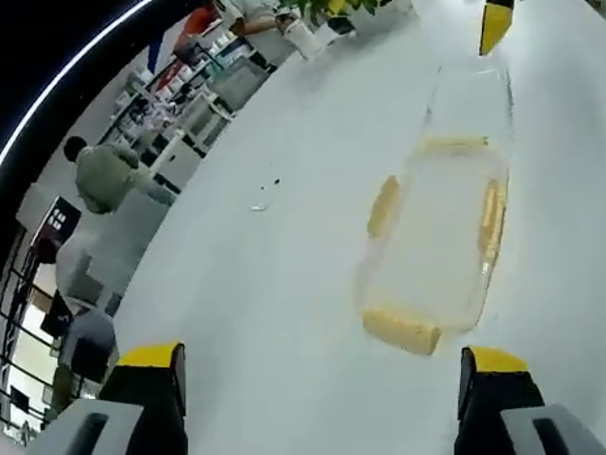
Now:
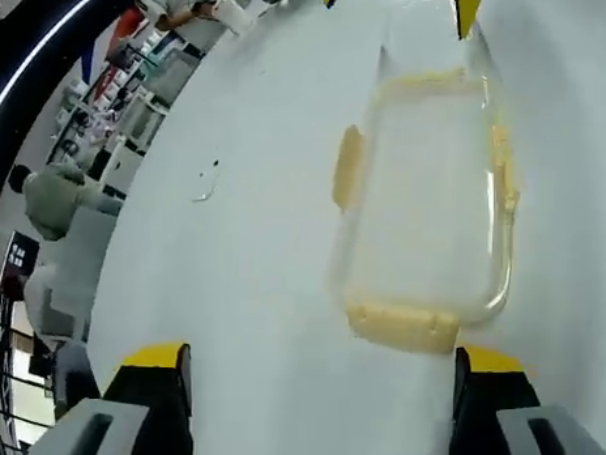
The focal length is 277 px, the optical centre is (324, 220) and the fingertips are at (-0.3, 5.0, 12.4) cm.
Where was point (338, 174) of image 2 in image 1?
[375, 208]
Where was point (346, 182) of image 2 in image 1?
[380, 215]
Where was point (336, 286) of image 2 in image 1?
[357, 296]
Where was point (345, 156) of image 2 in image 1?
[383, 195]
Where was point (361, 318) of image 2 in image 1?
[372, 321]
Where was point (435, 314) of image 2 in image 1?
[422, 321]
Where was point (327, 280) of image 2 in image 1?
[351, 291]
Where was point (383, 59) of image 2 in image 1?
[427, 119]
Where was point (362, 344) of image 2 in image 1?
[372, 343]
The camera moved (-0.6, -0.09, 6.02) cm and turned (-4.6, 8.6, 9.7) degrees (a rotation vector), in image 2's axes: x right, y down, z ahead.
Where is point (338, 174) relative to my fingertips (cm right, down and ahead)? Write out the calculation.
Same point in image 1: (375, 208)
Lens distortion: small
Corrected for the turn = (375, 208) rotated by (4.6, -8.6, -9.7) degrees = (329, 181)
Disparity in x = 329 - 338 = -9 px, too small to triangulate
Estimated depth ≈ 17.3 cm
Right of the camera = (x - centre x) × depth / focal length = (338 - 324) × 17.3 / 277 = 0.9 cm
Down from the camera = (y - centre y) × depth / focal length = (174 - 220) × 17.3 / 277 = -2.9 cm
From the fingertips = (right, down, depth) - fingertips = (0.9, -2.9, 17.3) - (-0.3, 5.0, 12.4) = (1.2, -7.9, 4.9) cm
Would the fingertips close on that exact spot? no
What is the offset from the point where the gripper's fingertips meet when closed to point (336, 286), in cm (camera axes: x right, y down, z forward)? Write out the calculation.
Same point in image 1: (357, 296)
Lens distortion: small
Corrected for the turn = (357, 296) rotated by (4.6, -8.6, -9.7) degrees = (325, 269)
Disparity in y = 269 - 286 = -17 px
Pixels from centre = 269 - 220 = 49 px
Depth = (focal length × move down - pixels from centre × move ahead) / disparity = (277 × (-0.09) - 49 × 6.02) / (-17) = (-24.93 - 294.98) / (-17) = -319.91 / (-17) = 18.8 cm
Right of the camera = (x - centre x) × depth / focal length = (336 - 324) × 18.8 / 277 = 0.8 cm
Down from the camera = (y - centre y) × depth / focal length = (286 - 220) × 18.8 / 277 = 4.5 cm
From the fingertips = (right, down, depth) - fingertips = (0.8, 4.5, 18.8) - (-0.3, 5.0, 12.4) = (1.1, -0.5, 6.4) cm
Would the fingertips close on that exact spot? no
